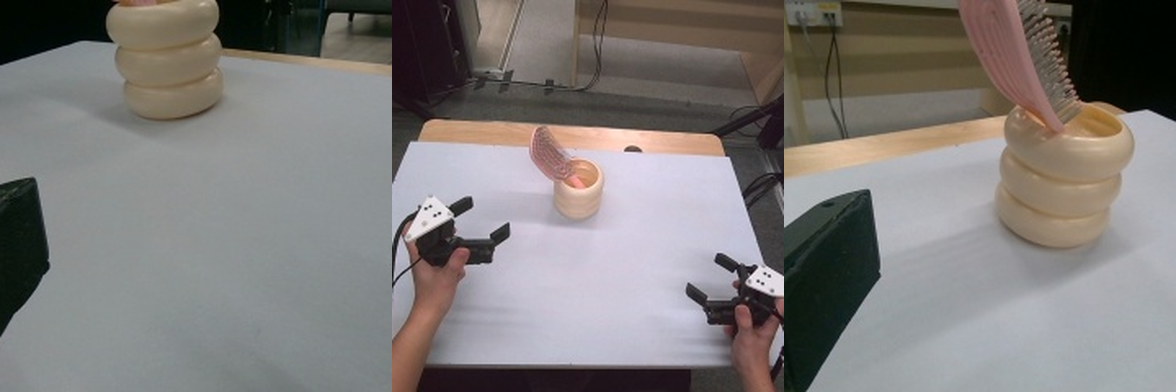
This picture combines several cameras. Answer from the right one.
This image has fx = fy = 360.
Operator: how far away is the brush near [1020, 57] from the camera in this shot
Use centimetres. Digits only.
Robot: 19.1
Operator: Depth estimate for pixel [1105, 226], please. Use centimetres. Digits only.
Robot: 29.7
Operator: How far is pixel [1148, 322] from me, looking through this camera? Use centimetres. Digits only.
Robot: 23.6
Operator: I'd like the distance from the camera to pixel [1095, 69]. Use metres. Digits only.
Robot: 1.423
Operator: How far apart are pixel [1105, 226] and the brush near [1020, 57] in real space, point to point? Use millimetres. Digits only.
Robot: 170
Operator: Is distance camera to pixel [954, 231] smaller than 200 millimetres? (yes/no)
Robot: no
